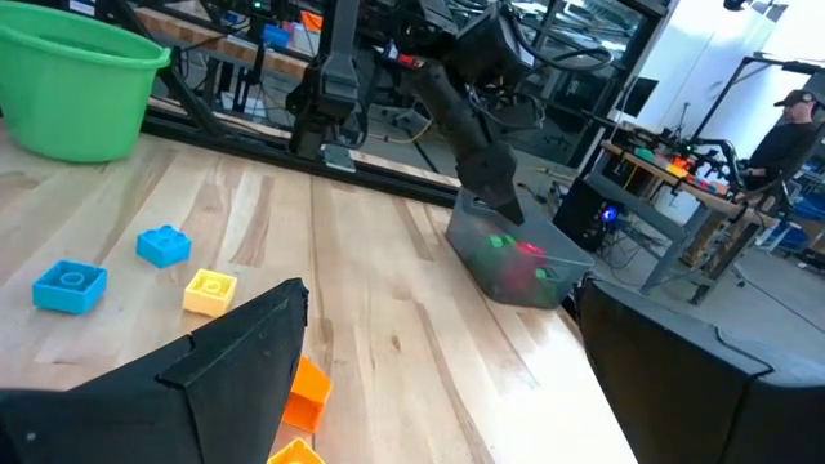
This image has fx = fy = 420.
Operator: Is the direct distance between the yellow brick located at (210, 289) and the gripper's fingertips at most 50 centimetres? Answer in JSON.
Robot: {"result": true}
Operator: I need the yellow brick located at (210, 289) at the blue brick located at (70, 288). Do I move it left or right in the picture? Answer in JSON.
Robot: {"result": "left"}
